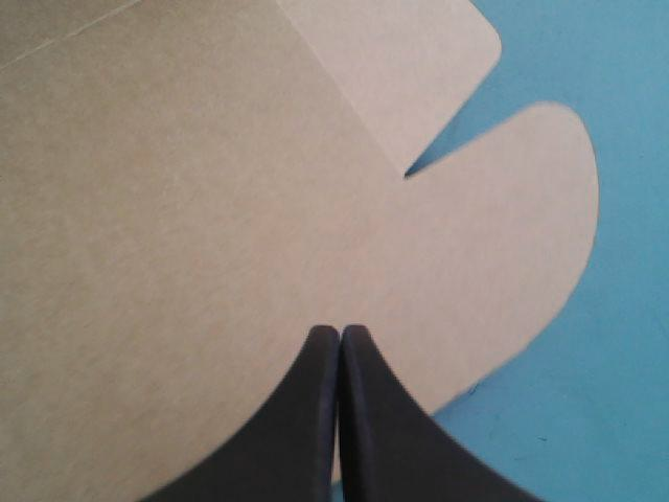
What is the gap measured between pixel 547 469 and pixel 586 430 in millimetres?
32

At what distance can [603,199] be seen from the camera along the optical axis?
34.8cm

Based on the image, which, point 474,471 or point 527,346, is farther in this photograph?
point 527,346

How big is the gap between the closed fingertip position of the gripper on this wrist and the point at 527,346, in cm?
20.7

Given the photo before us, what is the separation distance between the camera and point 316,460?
2.68 inches

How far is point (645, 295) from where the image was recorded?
1.043 feet

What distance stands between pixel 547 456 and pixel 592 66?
0.294 m

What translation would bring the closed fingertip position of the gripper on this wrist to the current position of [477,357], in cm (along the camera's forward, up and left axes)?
(16.4, -4.0, -7.8)

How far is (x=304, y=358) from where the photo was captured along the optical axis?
10.0 cm

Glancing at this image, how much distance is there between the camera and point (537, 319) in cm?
30.1

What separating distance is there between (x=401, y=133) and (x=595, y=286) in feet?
0.501

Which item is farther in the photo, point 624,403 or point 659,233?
point 659,233

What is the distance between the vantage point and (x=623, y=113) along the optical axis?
38.6cm

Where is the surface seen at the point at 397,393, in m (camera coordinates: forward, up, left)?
(0.089, -0.029, -0.011)

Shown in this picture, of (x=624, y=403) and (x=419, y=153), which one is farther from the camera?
(x=419, y=153)

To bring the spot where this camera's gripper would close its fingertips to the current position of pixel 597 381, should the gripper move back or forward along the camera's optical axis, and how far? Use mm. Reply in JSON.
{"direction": "forward", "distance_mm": 167}

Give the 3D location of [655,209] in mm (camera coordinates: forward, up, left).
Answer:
(349, 11, -216)

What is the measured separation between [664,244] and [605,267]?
0.048 metres

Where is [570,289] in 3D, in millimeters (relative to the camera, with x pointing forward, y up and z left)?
(312, -37, -142)

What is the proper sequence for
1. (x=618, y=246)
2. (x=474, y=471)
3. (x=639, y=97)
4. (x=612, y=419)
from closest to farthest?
1. (x=474, y=471)
2. (x=612, y=419)
3. (x=618, y=246)
4. (x=639, y=97)

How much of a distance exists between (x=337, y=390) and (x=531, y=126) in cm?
31.8

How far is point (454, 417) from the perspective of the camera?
272 mm

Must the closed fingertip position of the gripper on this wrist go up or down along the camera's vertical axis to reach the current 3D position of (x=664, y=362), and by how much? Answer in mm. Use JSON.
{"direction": "down", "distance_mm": 46}

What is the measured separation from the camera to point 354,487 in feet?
0.245

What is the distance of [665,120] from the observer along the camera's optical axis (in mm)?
387

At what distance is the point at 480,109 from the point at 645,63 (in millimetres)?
154

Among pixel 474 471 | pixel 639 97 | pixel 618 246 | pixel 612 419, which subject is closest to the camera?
pixel 474 471
